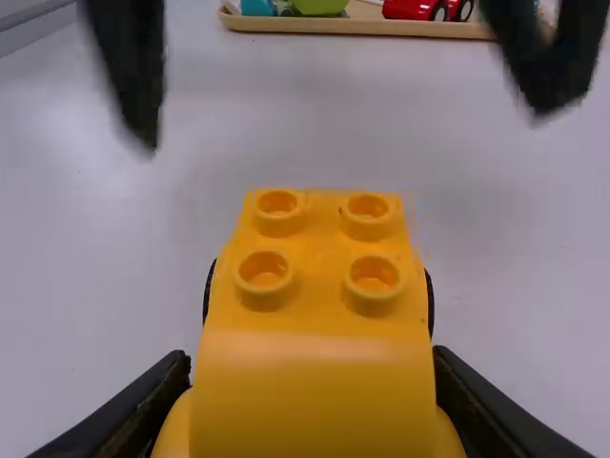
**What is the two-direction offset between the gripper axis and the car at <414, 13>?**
It's 10.0cm to the right and 10.7cm up in the gripper's frame.

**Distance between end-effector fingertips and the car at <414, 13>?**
About 36.9cm from the car at <414, 13>.

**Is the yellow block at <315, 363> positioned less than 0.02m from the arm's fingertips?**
No.

